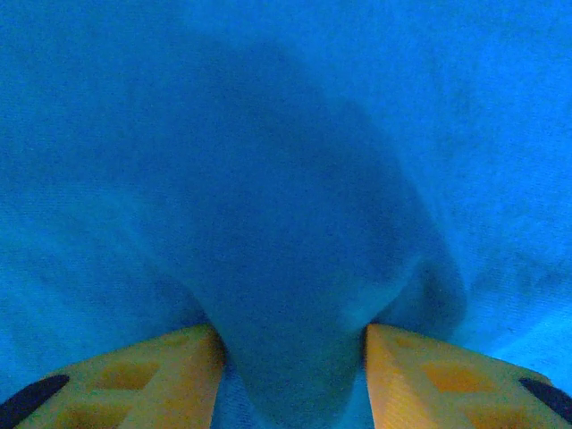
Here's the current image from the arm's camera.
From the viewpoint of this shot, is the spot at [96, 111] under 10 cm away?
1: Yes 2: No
1
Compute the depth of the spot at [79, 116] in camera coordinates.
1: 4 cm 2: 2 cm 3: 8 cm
3
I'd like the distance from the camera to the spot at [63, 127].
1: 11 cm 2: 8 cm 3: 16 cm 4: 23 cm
2
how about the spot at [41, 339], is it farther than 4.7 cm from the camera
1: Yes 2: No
1
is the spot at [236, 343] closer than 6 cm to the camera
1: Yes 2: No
2
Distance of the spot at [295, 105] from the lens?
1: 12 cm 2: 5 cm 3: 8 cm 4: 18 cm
3
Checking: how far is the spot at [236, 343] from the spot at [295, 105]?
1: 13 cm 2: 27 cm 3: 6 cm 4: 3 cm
3
